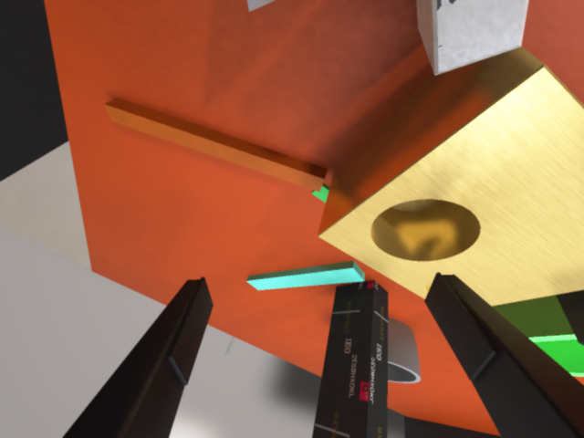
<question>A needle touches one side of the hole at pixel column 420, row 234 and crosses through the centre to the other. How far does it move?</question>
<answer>4.4 centimetres</answer>
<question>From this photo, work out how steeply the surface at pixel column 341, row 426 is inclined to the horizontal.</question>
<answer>90 deg</answer>
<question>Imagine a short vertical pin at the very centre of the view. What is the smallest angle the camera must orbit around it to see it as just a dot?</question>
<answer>51 deg</answer>
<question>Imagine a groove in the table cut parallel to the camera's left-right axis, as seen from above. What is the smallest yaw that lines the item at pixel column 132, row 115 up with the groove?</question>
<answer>11 deg</answer>
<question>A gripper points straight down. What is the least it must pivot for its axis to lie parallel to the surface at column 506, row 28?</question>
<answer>90 deg</answer>
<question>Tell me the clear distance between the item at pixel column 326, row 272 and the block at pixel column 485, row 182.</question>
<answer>7.0 centimetres</answer>
